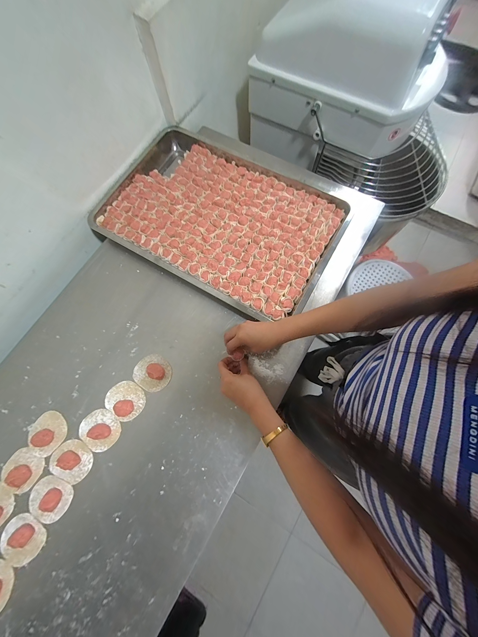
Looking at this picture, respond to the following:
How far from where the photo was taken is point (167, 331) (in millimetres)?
543

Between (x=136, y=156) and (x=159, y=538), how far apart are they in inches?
35.84

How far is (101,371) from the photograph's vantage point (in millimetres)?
522

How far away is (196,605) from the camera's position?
3.169 feet

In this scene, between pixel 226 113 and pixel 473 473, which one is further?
pixel 226 113

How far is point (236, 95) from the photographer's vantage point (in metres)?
0.79

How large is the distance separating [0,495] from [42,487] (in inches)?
3.12

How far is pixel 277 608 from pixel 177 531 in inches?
43.36

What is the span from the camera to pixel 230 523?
1100 millimetres

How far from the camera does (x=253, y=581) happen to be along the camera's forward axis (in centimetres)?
104.4

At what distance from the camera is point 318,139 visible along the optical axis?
2.418 ft

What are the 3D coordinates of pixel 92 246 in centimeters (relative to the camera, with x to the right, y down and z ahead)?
(-41.5, -20.3, 64.0)

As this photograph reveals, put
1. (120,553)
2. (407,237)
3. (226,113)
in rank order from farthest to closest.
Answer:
(407,237) → (226,113) → (120,553)

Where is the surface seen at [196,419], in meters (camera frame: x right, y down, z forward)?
(-0.091, 0.219, 0.488)

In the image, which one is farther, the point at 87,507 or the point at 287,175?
the point at 287,175

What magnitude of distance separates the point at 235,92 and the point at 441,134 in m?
1.68

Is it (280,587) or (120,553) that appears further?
(280,587)

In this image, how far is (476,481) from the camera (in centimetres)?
14.4

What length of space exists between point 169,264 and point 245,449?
444 mm

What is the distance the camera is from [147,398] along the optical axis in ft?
1.65

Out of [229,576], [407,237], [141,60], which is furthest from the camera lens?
[407,237]

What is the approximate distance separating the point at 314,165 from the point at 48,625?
1.34m

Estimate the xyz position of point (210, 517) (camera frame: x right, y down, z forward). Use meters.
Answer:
(-0.055, 0.391, 0.443)
